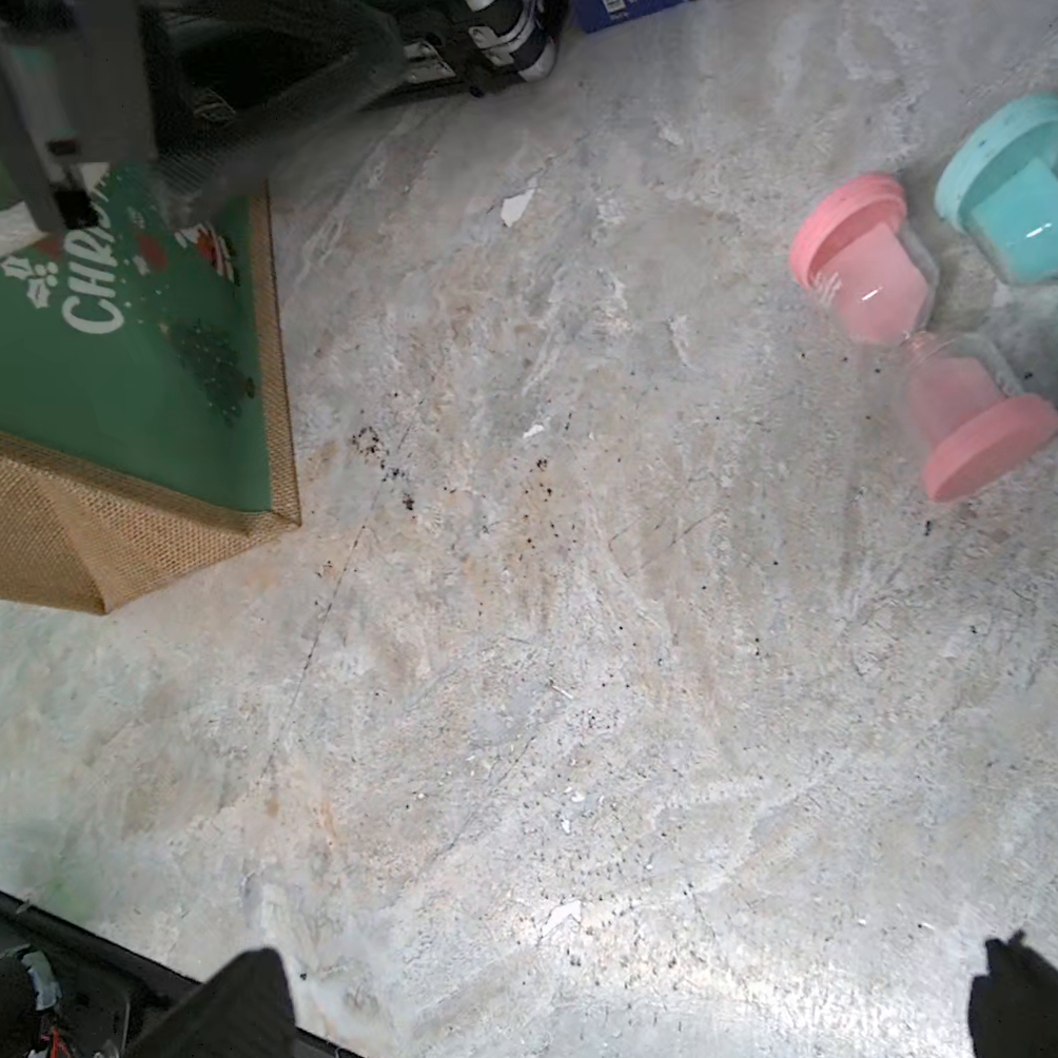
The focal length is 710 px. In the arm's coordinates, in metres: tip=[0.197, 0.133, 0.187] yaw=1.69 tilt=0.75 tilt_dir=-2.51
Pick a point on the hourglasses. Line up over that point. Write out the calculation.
Hourglasses: at (875, 286)
Going straight down, the gripper lands at: (831, 817)
Offset right in the picture ~ 0.028 m
Offset up in the picture ~ 0.172 m
Picture right, in the arm's axes = (cos(yaw), sin(yaw)) = (cos(1.69), sin(1.69)) = (-0.119, 0.993)
Picture up, in the arm's axes = (-sin(yaw), cos(yaw)) = (-0.993, -0.119)
Move = offset right * picture right + offset up * picture up = 0.028 * (-0.119, 0.993) + 0.172 * (-0.993, -0.119) = (-0.174, 0.007) m
New position = tip + move = (0.197, 0.133) + (-0.174, 0.007) = (0.023, 0.140) m
Distance to move = sqrt((-0.174)**2 + 0.007**2) = 0.174 m
Lined up before moving (within 0.02 m)? 0.174 >= 0.02, so no
